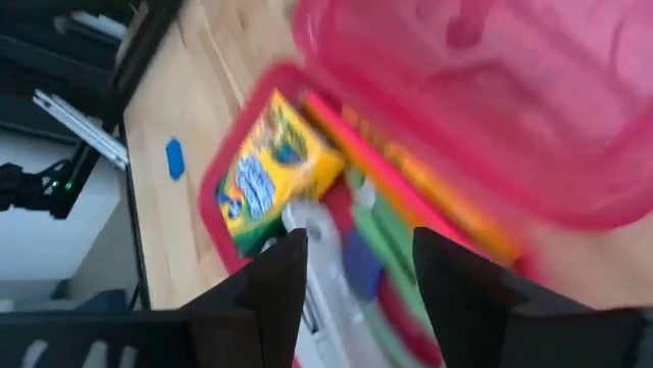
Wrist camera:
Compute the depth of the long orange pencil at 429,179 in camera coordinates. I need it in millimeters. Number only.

173

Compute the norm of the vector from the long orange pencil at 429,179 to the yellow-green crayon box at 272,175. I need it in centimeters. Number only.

10.4

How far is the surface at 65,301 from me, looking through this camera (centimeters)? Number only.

296.3

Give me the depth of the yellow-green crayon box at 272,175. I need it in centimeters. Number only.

22.4

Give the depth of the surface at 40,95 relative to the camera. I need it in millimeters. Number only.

461

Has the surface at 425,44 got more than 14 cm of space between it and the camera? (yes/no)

yes

